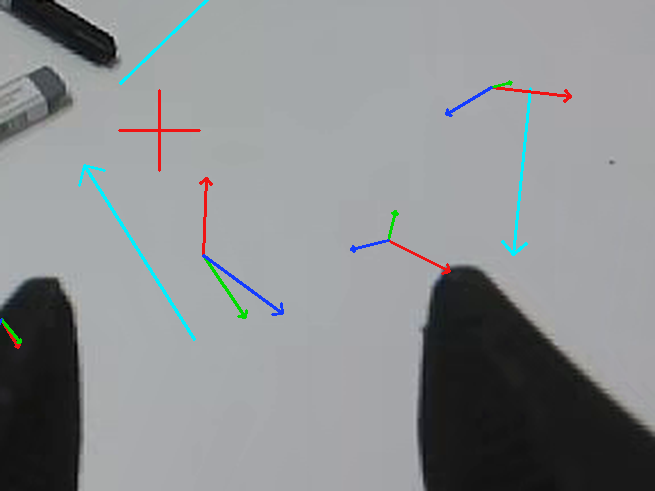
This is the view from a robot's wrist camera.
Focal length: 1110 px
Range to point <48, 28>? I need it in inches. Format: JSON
{"answer_in": 16.9}
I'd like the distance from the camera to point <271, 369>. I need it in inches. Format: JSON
{"answer_in": 14.5}
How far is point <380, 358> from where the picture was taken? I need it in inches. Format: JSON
{"answer_in": 14.7}
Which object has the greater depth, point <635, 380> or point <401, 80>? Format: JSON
{"answer": "point <401, 80>"}
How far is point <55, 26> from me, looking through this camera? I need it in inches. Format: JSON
{"answer_in": 16.9}
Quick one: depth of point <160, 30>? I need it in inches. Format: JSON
{"answer_in": 17.4}
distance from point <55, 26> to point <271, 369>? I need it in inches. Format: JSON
{"answer_in": 6.5}
